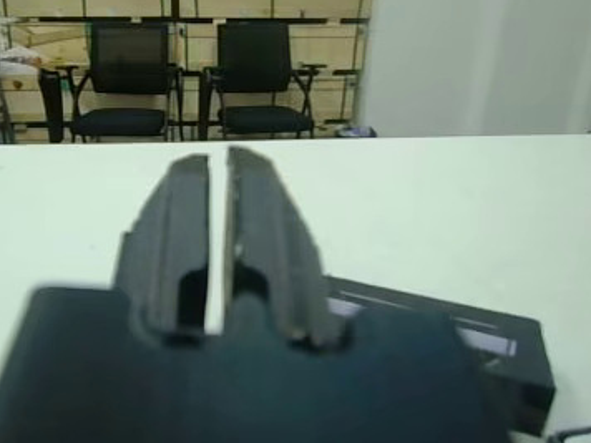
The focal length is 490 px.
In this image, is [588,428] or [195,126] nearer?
[588,428]

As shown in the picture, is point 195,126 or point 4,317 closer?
point 4,317

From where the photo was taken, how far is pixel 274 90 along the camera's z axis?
2.49m

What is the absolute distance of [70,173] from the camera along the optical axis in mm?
486

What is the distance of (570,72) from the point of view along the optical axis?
8.257 feet

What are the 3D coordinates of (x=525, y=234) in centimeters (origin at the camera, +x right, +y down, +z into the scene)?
(17.7, 1.0, 41.8)

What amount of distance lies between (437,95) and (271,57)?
0.84 m

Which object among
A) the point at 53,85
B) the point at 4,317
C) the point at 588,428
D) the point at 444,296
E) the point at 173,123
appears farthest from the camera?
the point at 173,123

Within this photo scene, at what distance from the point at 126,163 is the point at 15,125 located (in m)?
2.23

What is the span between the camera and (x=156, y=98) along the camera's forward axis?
8.266 feet

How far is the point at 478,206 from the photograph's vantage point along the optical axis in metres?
0.47

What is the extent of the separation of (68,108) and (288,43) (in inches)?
45.13

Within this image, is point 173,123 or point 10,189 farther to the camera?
point 173,123

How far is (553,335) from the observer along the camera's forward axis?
0.957 feet

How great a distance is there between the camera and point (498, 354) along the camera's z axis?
0.23m

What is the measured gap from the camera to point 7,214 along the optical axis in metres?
0.38

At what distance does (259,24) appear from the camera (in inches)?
94.44

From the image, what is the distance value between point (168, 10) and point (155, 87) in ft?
1.50

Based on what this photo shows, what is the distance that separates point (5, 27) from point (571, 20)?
110.49 inches

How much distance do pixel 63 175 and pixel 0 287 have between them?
0.22m

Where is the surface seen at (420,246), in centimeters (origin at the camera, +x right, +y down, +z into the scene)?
(9.2, 1.8, 38.5)

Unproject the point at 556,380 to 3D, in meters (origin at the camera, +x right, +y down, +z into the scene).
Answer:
(0.122, 0.075, 0.257)

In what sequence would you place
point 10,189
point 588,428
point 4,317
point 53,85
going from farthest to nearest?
point 53,85 > point 10,189 > point 4,317 > point 588,428
